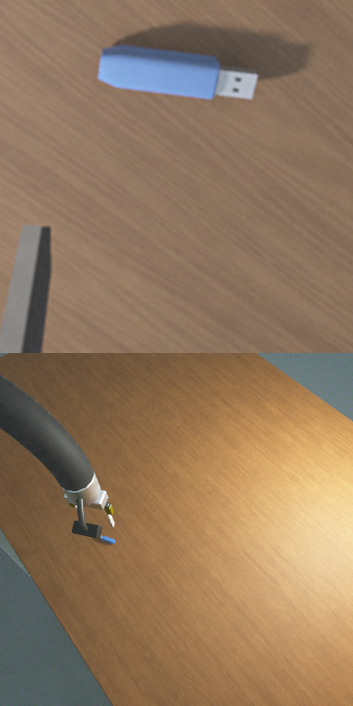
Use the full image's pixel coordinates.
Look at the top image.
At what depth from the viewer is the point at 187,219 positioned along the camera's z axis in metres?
0.229

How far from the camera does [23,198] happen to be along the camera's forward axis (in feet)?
0.721

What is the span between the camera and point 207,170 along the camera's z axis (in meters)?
0.219

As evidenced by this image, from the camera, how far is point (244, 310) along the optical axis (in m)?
0.252

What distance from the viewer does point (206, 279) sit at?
24.3 cm

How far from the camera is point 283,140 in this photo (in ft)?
0.705
